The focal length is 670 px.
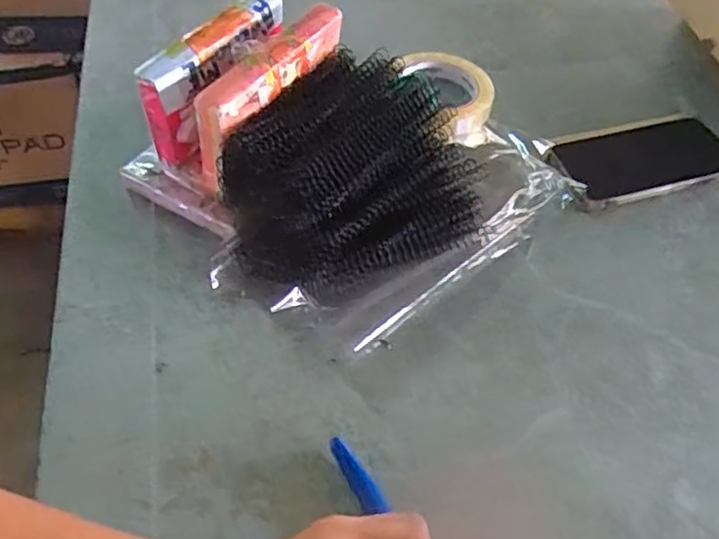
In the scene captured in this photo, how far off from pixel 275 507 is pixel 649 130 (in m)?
0.48

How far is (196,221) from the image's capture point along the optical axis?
20.64 inches

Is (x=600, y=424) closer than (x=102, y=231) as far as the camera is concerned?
Yes

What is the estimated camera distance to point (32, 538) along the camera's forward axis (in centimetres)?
33.7

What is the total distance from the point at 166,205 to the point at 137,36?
0.26 meters

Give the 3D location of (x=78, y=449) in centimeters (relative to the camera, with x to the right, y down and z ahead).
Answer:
(-17.0, 10.9, 41.7)

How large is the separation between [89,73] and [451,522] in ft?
1.76

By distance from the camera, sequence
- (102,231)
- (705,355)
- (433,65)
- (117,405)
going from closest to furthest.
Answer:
1. (117,405)
2. (705,355)
3. (102,231)
4. (433,65)

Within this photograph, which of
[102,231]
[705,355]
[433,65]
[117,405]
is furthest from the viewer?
[433,65]

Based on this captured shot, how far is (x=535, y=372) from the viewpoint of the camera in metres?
0.47

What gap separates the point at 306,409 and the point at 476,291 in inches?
6.27

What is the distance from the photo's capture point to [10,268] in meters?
1.65

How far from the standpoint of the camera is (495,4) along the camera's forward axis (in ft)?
2.59

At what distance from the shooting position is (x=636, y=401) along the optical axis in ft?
1.50

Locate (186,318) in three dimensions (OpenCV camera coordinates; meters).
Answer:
(-0.124, 0.034, 0.488)

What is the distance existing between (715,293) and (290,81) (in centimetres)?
37.3

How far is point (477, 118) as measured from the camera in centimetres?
63.1

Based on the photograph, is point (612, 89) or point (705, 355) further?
point (612, 89)

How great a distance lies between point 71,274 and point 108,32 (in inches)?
12.86

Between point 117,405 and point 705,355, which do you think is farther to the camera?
point 705,355

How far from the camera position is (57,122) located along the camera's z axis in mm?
1381

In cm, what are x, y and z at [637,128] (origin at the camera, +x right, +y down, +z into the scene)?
(26.8, -13.5, 63.1)

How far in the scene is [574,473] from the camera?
1.376 ft
